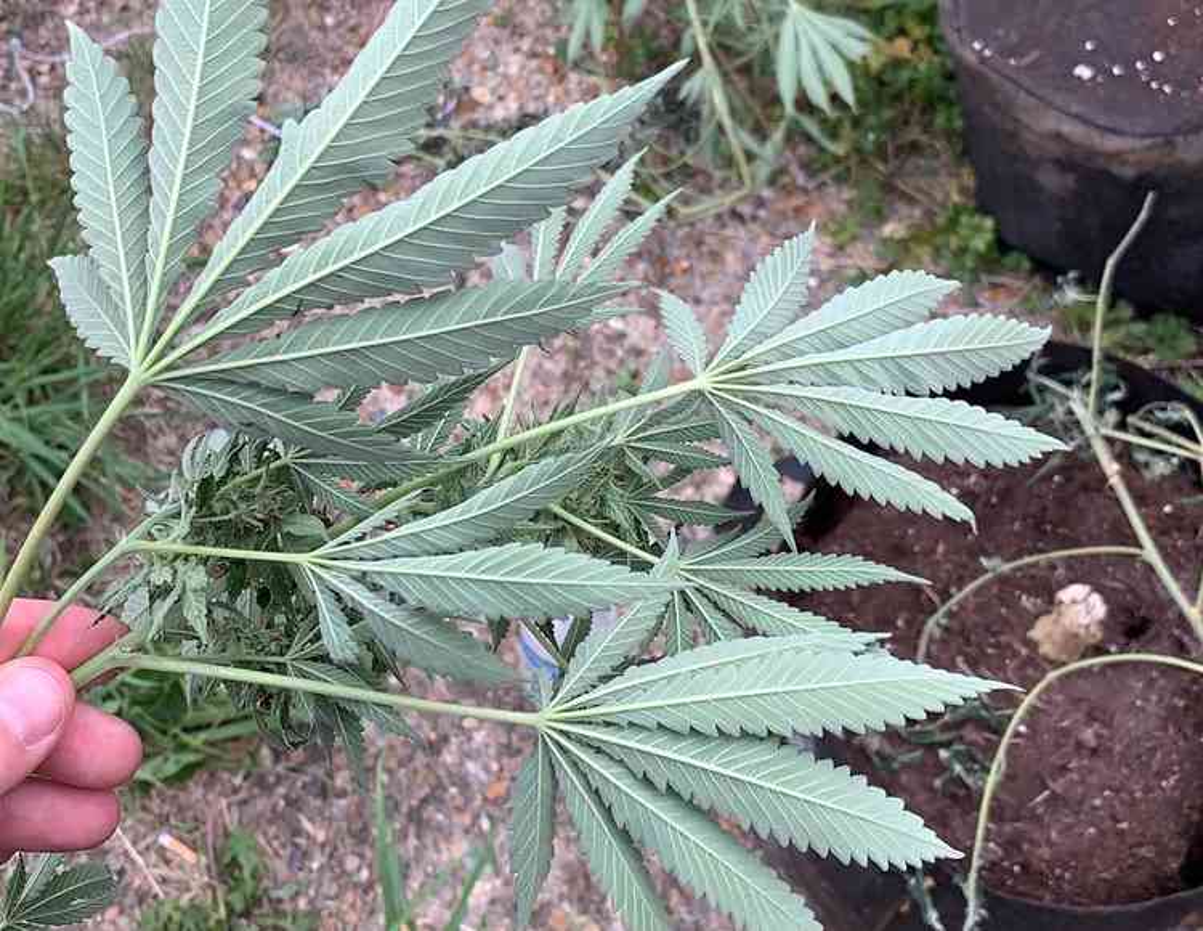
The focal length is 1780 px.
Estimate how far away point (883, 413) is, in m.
0.441
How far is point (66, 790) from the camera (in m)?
0.596
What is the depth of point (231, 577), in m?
0.445
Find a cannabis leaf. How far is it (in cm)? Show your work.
Location: (446, 215)
Endpoints: (196, 341), (677, 71)
Size in the image = √((677 - 196)² + (341 - 71)²) = 552 px
Real size ≈ 12.4 cm
Depth = focal length × real size / size in the image = 1780 × 12.4 / 552 = 40.0 cm
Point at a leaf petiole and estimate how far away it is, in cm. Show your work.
Location: (303, 686)
Endpoints: (82, 666), (541, 721)
Size in the image = √((541 - 82)² + (721 - 666)²) = 462 px
Real size ≈ 11.0 cm
Depth = focal length × real size / size in the image = 1780 × 11.0 / 462 = 42.4 cm
